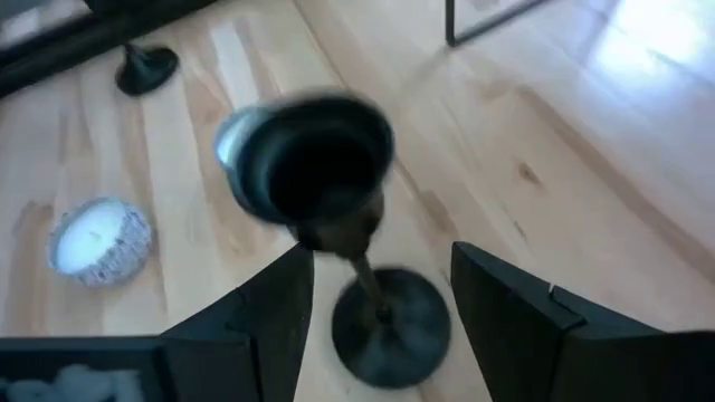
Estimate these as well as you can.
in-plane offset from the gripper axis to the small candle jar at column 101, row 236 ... 18.8 centimeters to the left, 5.5 centimeters down
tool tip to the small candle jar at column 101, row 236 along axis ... 13.0 centimeters
